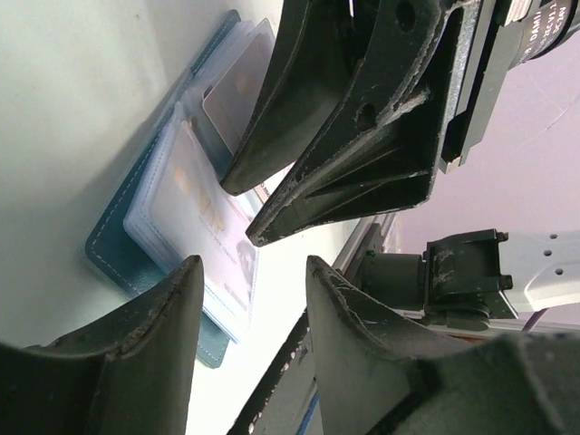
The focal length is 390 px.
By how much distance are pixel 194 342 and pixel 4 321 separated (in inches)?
2.07

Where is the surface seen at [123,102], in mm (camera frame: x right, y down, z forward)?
(-62, -42, 139)

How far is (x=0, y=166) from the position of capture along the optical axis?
9.8 cm

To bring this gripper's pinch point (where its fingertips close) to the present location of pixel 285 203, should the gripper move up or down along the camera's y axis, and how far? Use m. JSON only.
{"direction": "up", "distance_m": 0.024}

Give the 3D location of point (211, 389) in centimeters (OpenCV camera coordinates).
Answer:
(-3.9, 8.5, 18.9)

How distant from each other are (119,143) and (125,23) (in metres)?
0.046

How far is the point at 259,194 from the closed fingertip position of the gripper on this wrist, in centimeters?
7.1

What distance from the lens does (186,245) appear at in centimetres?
14.9

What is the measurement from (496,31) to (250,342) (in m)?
0.186

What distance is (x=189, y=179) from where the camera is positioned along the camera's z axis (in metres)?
0.161

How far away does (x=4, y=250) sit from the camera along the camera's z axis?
0.099 metres

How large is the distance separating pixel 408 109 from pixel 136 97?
0.324ft

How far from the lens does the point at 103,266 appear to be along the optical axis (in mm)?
123

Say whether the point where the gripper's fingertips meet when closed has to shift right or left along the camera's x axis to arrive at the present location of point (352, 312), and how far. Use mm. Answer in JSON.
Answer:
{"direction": "right", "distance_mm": 28}

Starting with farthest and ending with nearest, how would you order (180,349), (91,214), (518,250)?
(518,250)
(91,214)
(180,349)

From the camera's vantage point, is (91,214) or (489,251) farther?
(489,251)

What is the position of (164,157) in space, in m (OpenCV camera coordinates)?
(-0.048, -0.023, 0.146)

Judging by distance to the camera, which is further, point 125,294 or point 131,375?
point 125,294

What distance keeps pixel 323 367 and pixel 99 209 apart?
8.8 cm

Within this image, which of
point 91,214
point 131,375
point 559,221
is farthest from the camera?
point 559,221

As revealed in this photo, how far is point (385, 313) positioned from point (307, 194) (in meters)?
0.078

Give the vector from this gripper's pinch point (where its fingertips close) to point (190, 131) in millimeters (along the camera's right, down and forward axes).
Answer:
(-29, -55, 16)

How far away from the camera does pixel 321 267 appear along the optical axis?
12.7cm

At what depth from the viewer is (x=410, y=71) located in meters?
0.110

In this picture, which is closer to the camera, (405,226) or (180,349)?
(180,349)

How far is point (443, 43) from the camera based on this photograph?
112 millimetres

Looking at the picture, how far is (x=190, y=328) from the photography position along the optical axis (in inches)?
4.38
